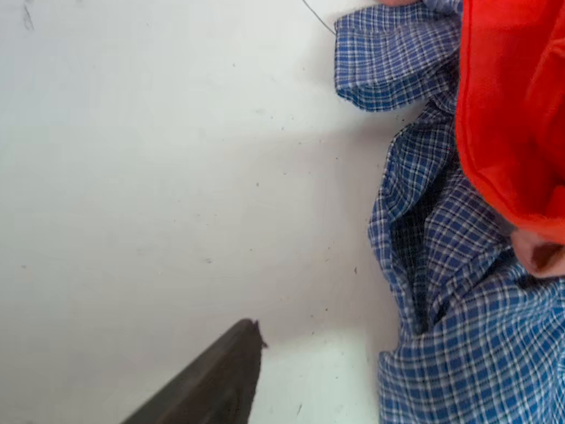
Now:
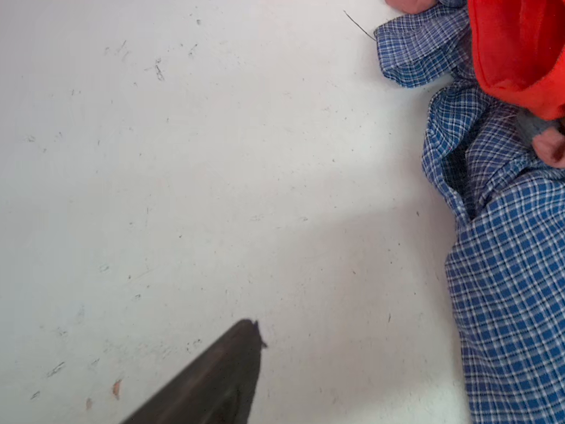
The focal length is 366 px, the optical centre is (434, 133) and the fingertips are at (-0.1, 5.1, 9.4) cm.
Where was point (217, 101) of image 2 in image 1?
[109, 75]
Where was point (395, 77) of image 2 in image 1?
[353, 98]
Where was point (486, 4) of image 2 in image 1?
[484, 40]
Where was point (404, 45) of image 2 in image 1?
[370, 52]
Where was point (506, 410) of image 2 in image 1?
out of view
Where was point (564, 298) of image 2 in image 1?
out of view
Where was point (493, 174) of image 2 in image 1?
[457, 271]
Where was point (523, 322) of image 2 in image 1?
out of view
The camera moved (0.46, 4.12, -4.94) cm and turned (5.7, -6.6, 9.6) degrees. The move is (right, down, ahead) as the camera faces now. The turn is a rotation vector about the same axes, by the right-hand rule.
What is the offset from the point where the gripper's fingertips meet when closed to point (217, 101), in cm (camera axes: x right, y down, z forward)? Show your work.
In image 1: (109, 75)
Lens distortion: small
Without the rotation = (109, 75) rotated by (-5.7, 6.6, -9.6) degrees = (177, 162)
Parallax in y = 162 - 101 = 61 px
Pixels from centre = 162 - 133 = 29 px
Depth = (focal length * move down - pixels from centre * move ahead) / parallax = (366 * 4.12 - 29 * (-4.94)) / 61 = (1507.92 - (-143.26)) / 61 = 1651.18 / 61 = 27.1 cm
Right of the camera ≈ -16.1 cm
Down from the camera ≈ -2.2 cm
Offset = (right, down, depth) - fingertips = (-16.1, -2.2, 27.1) - (-0.1, 5.1, 9.4) = (-16.0, -7.3, 17.7) cm
Between the fingers? no
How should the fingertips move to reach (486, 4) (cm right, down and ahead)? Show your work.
In image 1: (484, 40)
Lens distortion: small
Without the rotation = (484, 40) rotated by (-5.7, 6.6, -9.6) degrees = (513, 66)
Parallax in y = 66 - 4 = 62 px
Pixels from centre = 66 - 133 = -67 px
Depth = (focal length * move down - pixels from centre * move ahead) / parallax = (366 * 4.12 - (-67) * (-4.94)) / 62 = (1507.92 - 330.98) / 62 = 1176.94 / 62 = 19.0 cm
Right of the camera ≈ 2.7 cm
Down from the camera ≈ -6.3 cm
Offset = (right, down, depth) - fingertips = (2.7, -6.3, 19.0) - (-0.1, 5.1, 9.4) = (2.8, -11.4, 9.6) cm
Between the fingers? no
